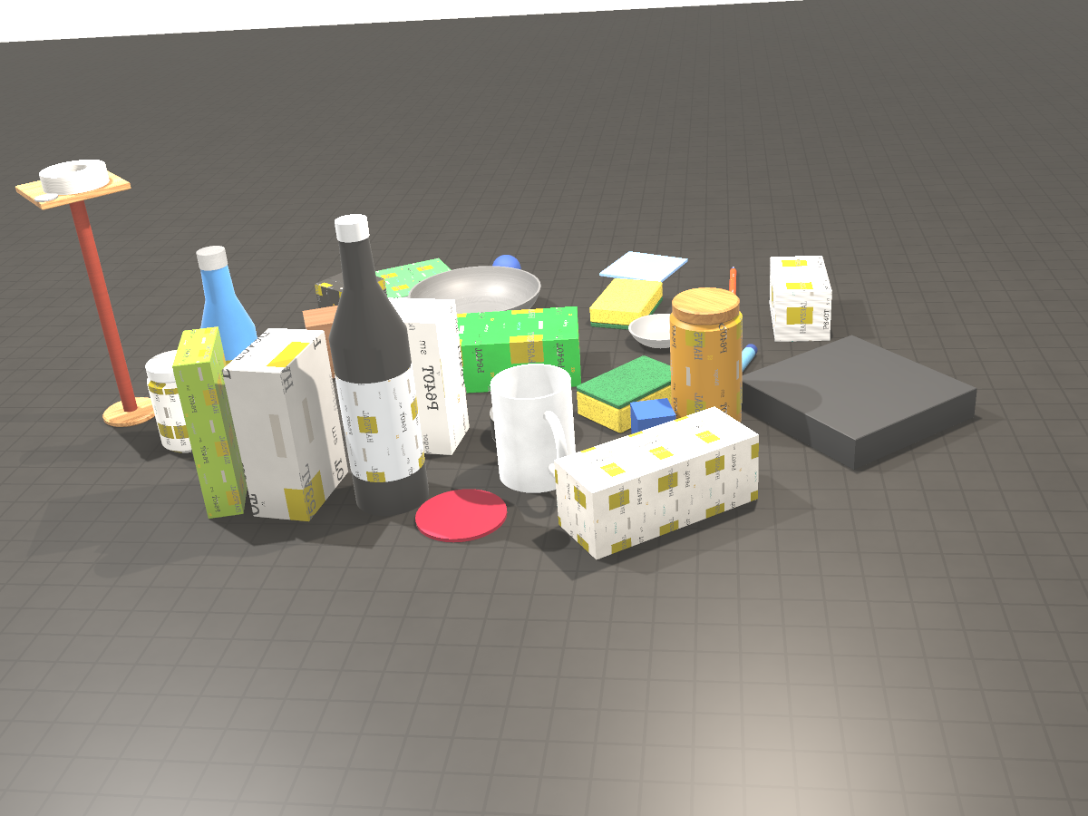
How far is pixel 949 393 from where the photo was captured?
4.160 feet

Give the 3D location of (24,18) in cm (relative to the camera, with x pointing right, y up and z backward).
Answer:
(-180.2, 135.0, -409.6)

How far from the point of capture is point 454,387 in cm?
129.6

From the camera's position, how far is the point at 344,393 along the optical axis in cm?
114.6

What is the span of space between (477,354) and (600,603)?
45.3cm

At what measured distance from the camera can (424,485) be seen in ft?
3.98

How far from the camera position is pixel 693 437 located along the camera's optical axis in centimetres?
114.6

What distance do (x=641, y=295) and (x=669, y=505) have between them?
534 millimetres

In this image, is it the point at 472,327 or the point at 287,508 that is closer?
the point at 287,508

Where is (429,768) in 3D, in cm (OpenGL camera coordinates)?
(-8.6, -26.9, -88.1)

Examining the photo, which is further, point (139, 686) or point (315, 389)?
point (315, 389)

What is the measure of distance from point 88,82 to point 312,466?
260.7 centimetres

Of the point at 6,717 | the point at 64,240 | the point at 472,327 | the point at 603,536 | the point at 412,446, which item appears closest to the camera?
the point at 6,717

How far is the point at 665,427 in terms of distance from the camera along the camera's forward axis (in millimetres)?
1168

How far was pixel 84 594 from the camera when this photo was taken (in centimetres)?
111.4

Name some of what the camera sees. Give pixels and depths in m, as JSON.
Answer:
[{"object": "bowl", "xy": [481, 288], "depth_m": 1.687}]

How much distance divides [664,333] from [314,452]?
53.6 cm

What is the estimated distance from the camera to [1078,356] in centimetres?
140.4
